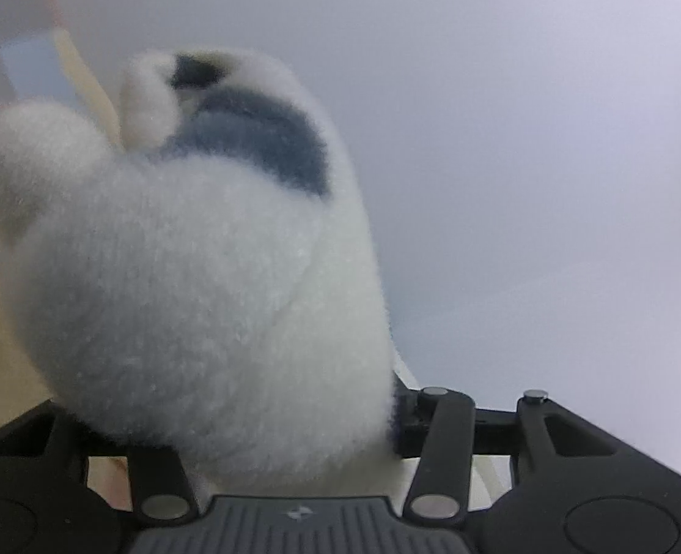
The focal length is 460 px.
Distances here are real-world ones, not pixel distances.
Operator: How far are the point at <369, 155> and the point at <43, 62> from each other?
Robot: 88 centimetres
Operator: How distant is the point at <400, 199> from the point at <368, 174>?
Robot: 13 centimetres
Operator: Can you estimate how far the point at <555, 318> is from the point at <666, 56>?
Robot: 101 centimetres
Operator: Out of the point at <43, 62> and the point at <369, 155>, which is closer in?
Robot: the point at <43, 62>
